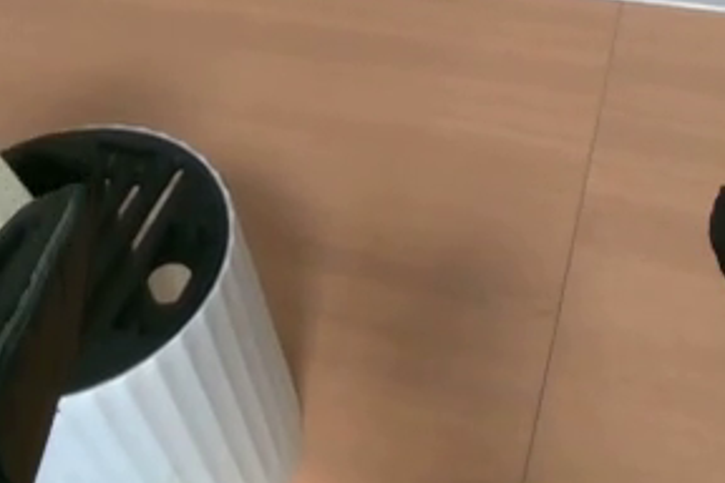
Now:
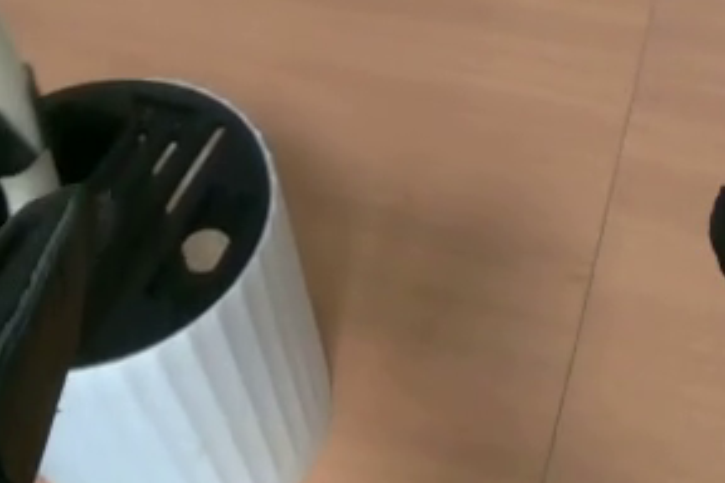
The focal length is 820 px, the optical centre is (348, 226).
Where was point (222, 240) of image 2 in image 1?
[185, 273]
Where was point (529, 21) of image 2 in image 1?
[493, 64]
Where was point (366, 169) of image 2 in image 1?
[336, 211]
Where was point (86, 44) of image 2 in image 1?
[62, 95]
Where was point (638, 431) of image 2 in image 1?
[606, 459]
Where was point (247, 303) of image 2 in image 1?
[212, 333]
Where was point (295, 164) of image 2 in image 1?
[267, 208]
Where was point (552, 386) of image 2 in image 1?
[521, 417]
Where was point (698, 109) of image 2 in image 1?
[658, 144]
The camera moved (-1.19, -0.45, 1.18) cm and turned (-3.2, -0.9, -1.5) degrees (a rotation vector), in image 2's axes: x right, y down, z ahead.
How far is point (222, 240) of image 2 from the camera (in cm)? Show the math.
In image 1: (185, 273)
Lens distortion: small
With the camera's turn undone = (185, 273) rotated by (3.2, 0.9, 1.5) degrees = (198, 223)
Disparity in x = 198 − 222 = -24 px
Pixels from centre = 198 − 348 = -150 px
Depth = (focal length × move right − pixels from centre × move ahead) / disparity = (820 × (-1.19) − (-150) × 1.18) / (-24) = (-975.8 − (-177)) / (-24) = -798.8 / (-24) = 33.3 cm
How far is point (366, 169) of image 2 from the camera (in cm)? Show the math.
In image 1: (336, 211)
Lens distortion: small
With the camera's turn undone = (336, 211) rotated by (3.2, 0.9, 1.5) degrees = (350, 165)
Disparity in x = 350 − 366 = -16 px
Pixels from centre = 350 − 348 = 2 px
Depth = (focal length × move right − pixels from centre × move ahead) / disparity = (820 × (-1.19) − 2 × 1.18) / (-16) = (-975.8 − 2.36) / (-16) = -978.16 / (-16) = 61.1 cm
